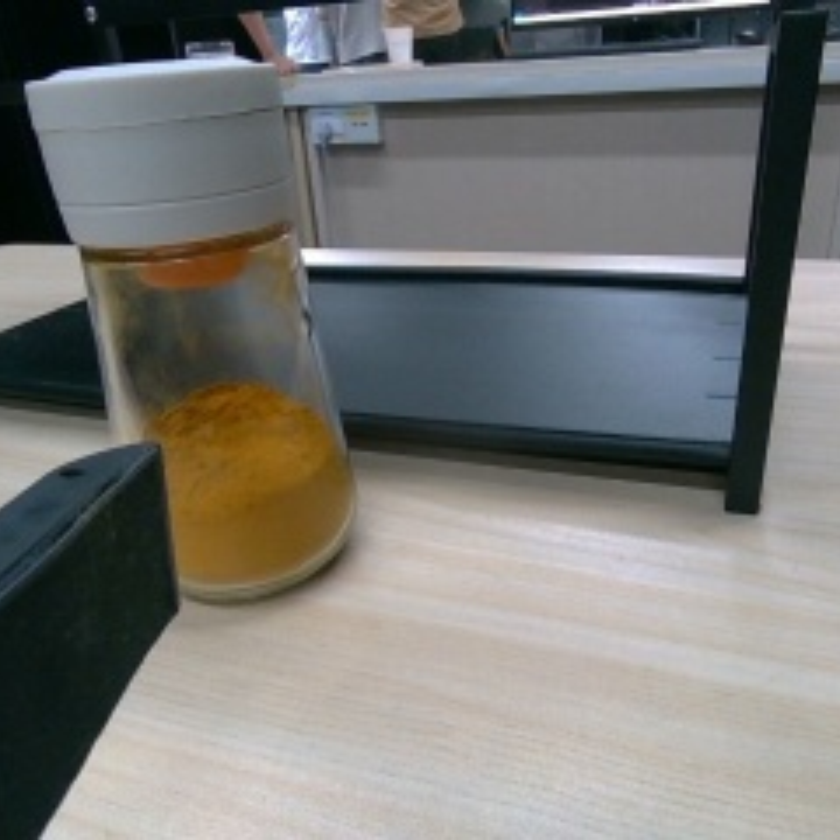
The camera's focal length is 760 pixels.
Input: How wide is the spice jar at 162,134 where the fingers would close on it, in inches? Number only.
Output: 2.5
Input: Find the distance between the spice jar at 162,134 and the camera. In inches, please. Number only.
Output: 7.9
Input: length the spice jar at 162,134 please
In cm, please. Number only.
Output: 16.5
